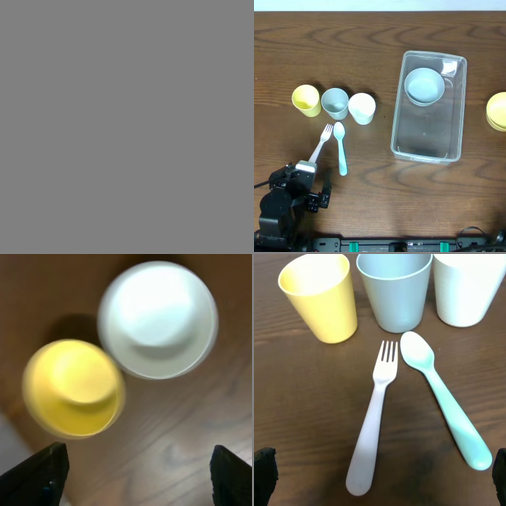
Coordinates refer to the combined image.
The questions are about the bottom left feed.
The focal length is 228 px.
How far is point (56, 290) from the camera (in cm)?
29.0
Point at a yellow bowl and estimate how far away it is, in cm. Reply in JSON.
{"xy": [74, 386], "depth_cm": 31.1}
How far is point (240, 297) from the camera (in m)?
0.260
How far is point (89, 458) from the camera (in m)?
0.333
